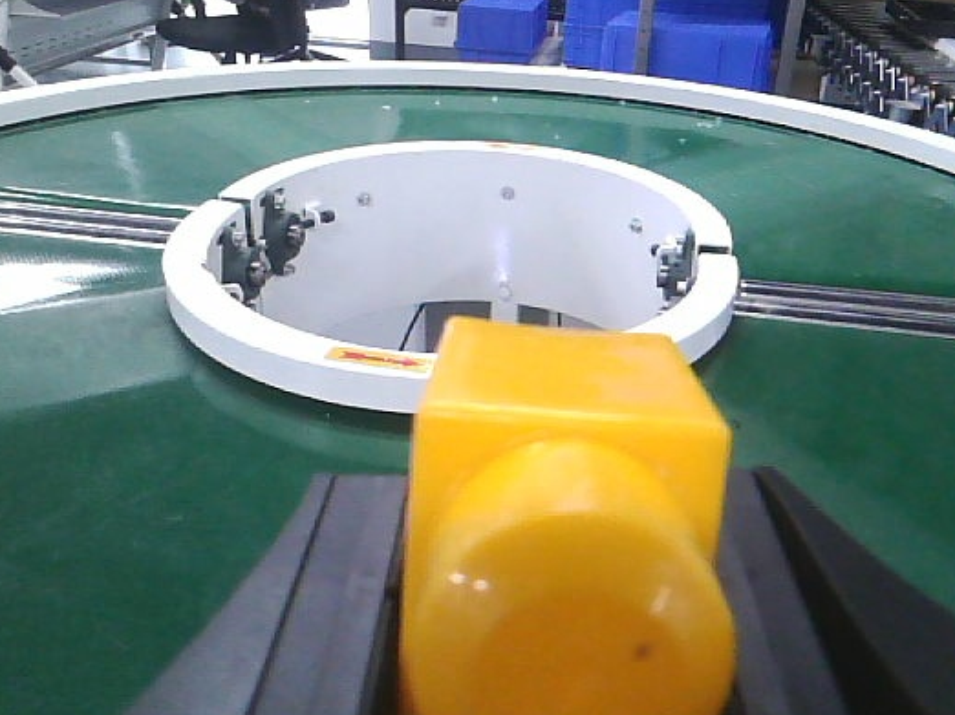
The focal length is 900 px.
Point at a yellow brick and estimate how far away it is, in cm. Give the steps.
Position in the image: (573, 437)
Endpoints: (405, 540), (718, 540)
Size in pixels = 718 - 405 = 313 px
True size ~ 3.3 cm
Distance = focal length * true size / size in pixels = 900 * 3.3 / 313 = 9.5 cm
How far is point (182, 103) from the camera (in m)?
1.504
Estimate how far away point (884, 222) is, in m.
1.162
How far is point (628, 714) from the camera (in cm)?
8.5
